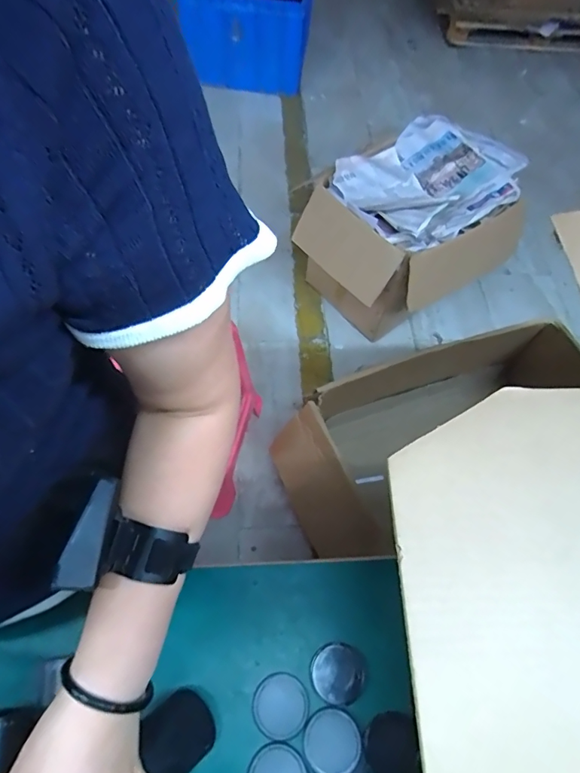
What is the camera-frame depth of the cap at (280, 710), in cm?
41.9
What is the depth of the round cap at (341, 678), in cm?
43.0
